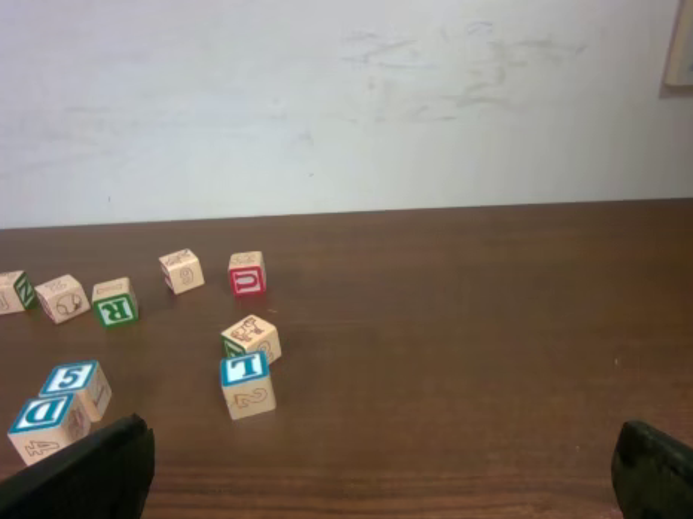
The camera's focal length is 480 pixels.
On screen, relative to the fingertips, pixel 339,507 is lower.
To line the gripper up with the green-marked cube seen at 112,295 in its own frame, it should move 24 centimetres left and 13 centimetres down.
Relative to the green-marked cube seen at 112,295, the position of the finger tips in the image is lower.
